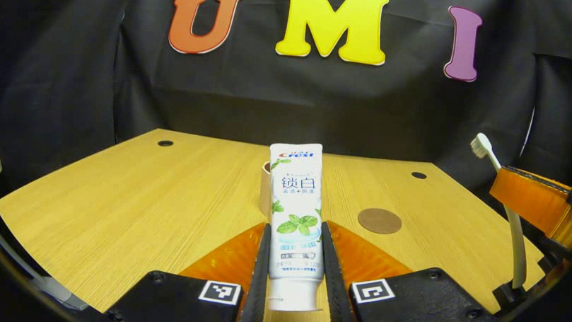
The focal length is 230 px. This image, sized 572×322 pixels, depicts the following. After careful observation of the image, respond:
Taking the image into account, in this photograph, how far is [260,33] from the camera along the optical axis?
0.565 metres

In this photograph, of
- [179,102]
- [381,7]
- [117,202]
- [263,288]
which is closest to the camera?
[263,288]

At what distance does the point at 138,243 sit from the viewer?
0.250m

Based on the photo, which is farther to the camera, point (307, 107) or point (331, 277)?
point (307, 107)

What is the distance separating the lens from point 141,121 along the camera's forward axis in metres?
0.720

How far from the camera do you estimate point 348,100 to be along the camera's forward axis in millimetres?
595

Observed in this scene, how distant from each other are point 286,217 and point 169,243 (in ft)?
0.807

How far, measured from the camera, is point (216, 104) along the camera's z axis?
0.661 m

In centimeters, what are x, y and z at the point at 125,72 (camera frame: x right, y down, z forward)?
(-62.2, -34.6, 62.3)

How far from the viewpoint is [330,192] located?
484 mm

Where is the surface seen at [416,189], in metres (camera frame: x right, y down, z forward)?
(0.342, 0.097, 0.517)

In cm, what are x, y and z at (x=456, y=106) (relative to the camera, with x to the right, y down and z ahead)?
(54.6, -17.6, 54.3)

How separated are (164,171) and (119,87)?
1.698 feet

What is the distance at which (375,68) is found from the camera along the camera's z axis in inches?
21.46

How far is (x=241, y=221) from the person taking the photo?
35.6 centimetres

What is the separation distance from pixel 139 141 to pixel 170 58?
13.36 inches

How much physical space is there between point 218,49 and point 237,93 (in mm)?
178

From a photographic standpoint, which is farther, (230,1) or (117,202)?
(230,1)

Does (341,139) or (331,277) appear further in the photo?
(341,139)

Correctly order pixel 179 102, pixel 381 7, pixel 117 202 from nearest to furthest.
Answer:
pixel 117 202 → pixel 381 7 → pixel 179 102

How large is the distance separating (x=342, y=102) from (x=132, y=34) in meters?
0.810

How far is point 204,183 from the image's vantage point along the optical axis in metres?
0.445

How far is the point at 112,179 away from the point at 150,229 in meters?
0.191
